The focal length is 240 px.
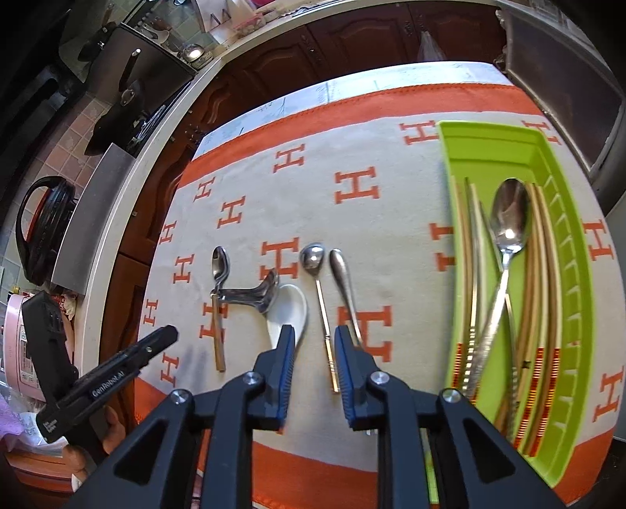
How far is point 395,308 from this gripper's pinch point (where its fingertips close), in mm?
84

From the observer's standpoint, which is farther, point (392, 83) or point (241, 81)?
point (241, 81)

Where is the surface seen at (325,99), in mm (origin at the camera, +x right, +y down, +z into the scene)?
(20, -288, 330)

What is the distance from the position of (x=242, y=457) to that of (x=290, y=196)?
0.263 m

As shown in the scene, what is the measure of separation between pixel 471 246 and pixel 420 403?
147 millimetres

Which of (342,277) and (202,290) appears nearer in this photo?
(342,277)

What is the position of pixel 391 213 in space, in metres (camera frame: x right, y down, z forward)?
(0.073, -0.052, 0.210)

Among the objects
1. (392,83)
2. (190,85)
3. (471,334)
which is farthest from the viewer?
(190,85)

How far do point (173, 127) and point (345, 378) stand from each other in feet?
2.246

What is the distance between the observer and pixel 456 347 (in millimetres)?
114

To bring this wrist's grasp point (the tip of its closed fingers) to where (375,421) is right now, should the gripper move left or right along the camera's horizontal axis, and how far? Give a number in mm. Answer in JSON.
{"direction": "right", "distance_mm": 19}

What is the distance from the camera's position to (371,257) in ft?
0.676

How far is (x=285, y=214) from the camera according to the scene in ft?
0.866

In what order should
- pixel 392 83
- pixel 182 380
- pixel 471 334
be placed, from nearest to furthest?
pixel 471 334 < pixel 182 380 < pixel 392 83

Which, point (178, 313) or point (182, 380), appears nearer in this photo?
point (182, 380)

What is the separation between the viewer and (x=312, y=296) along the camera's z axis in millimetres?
218

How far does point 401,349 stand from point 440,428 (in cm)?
11.7

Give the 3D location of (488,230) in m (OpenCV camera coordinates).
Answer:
(0.147, -0.033, 0.160)

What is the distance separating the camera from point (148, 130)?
51.2 centimetres

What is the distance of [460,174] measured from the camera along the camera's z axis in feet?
0.618

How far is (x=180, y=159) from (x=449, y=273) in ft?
2.160

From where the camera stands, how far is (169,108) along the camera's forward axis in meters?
0.513

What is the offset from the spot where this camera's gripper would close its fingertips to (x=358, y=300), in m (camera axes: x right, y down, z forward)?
(0.037, -0.011, 0.068)

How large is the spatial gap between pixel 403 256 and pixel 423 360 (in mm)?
87

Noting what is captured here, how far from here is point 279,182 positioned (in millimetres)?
288

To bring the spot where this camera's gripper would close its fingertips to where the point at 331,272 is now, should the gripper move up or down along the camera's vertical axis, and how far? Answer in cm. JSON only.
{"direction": "up", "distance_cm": 3.4}

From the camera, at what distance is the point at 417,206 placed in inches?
7.92
